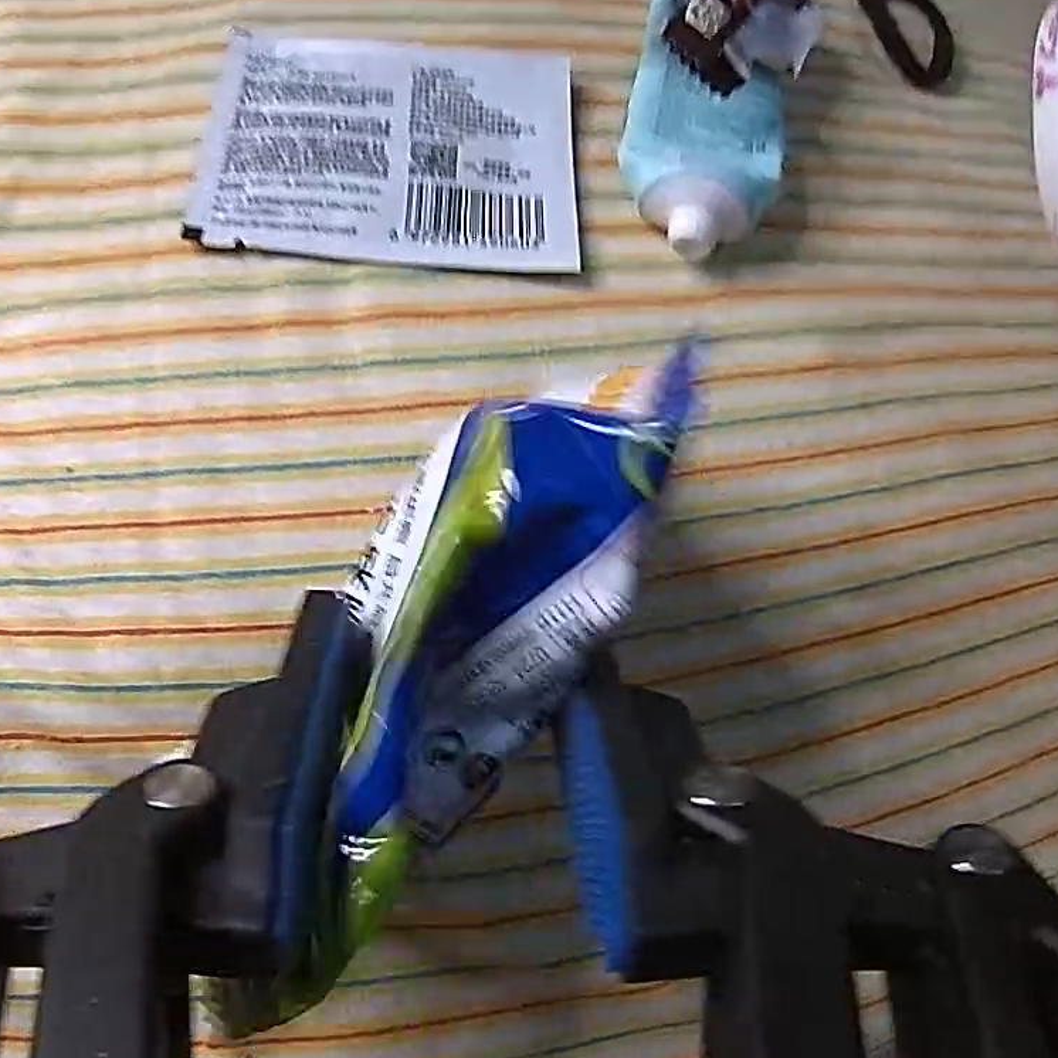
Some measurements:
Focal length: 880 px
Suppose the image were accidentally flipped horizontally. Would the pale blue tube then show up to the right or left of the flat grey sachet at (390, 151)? left
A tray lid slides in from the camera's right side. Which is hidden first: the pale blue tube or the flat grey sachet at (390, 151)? the pale blue tube
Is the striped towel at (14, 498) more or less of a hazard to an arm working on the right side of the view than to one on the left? less
